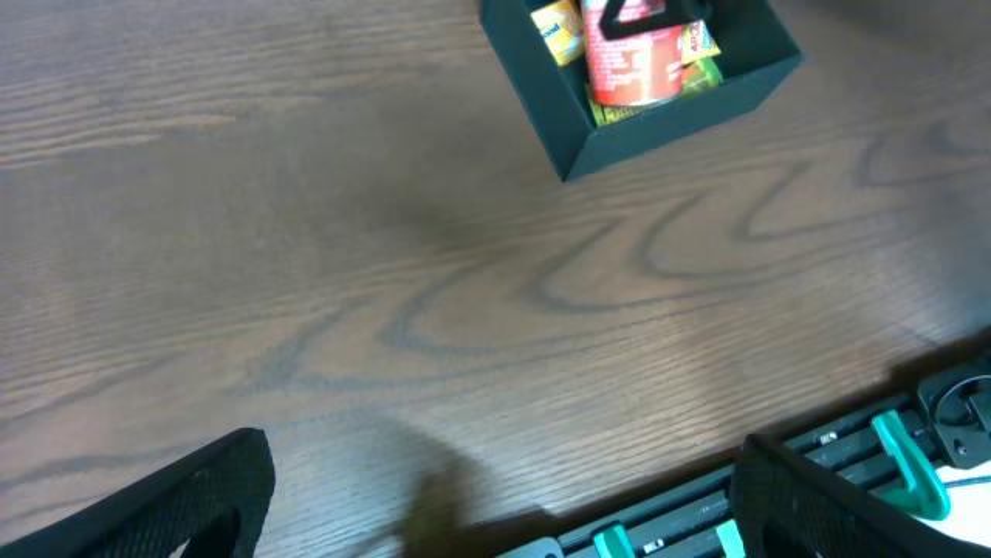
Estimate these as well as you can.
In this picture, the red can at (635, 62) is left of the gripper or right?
right
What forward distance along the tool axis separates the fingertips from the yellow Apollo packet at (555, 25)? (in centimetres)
41.7 centimetres
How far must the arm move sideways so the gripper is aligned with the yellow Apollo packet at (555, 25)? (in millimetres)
right by 48 millimetres
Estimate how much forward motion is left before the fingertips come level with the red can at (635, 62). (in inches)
13.0 inches
